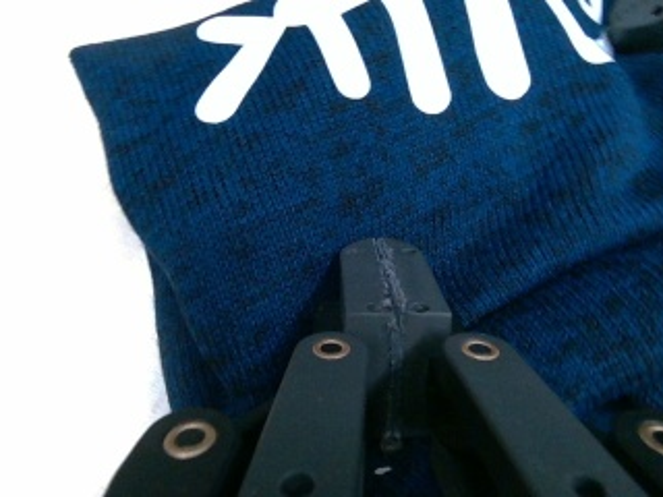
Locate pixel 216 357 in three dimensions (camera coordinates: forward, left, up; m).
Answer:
(0.092, 0.023, -0.022)

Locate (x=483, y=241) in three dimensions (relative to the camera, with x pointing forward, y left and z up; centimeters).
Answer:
(10.0, -3.4, 0.2)

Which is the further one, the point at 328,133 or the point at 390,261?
the point at 328,133

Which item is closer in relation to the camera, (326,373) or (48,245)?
(326,373)

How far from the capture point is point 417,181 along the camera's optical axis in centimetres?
10.2

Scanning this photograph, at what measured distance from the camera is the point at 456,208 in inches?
4.00

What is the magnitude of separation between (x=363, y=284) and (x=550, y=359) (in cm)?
4.1

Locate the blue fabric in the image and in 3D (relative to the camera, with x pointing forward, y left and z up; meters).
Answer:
(539, 195), at (0.102, -0.048, 0.012)

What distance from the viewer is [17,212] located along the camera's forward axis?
133 mm

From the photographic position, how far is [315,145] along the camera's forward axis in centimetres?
10.3

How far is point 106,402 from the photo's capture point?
0.117 metres

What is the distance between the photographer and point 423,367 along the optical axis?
0.259ft

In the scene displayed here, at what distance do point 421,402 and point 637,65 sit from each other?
13.2 cm

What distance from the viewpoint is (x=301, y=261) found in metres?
0.097

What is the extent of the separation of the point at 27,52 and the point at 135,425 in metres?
0.131

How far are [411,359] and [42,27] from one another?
0.560ft

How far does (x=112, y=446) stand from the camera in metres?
0.113
